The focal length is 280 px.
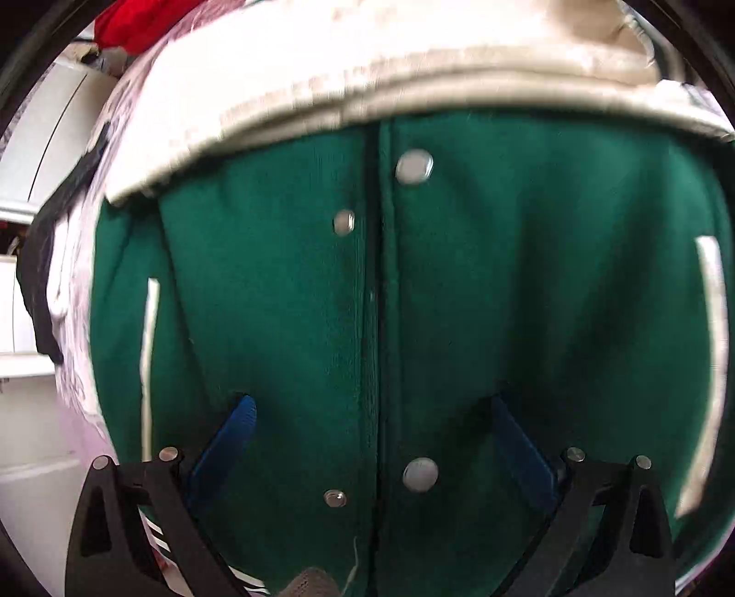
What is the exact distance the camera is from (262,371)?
0.422 feet

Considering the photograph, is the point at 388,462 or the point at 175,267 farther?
the point at 175,267

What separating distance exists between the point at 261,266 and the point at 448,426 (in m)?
0.114

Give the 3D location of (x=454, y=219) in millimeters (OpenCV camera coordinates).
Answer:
(36, -39, 107)

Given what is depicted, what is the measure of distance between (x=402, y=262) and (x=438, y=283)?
1.7 cm

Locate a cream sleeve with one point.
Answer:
(349,78)

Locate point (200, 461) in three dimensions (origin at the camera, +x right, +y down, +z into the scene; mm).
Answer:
(-49, 44, 65)

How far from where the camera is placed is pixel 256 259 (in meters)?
0.131

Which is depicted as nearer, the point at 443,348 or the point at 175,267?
the point at 443,348

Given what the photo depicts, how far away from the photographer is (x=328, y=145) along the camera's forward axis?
12.2 cm

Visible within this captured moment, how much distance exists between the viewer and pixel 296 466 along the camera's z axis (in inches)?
4.90

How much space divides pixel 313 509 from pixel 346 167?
174mm

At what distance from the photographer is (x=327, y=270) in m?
0.123

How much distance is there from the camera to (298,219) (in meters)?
0.127

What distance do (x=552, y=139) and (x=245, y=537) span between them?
0.934 ft

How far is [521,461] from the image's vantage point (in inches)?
2.96

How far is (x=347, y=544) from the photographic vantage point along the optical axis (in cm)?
11.7

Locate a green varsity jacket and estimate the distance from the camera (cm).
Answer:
(285, 294), 12.7 cm
